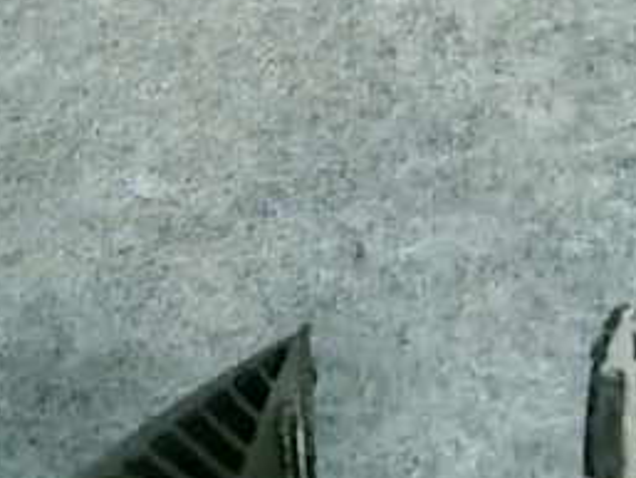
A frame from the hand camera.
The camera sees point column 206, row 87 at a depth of 0.223m.
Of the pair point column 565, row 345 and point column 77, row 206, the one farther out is point column 77, row 206.
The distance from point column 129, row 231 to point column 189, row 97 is 0.031m.
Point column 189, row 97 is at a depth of 0.222m.
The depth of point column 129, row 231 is 0.210m.
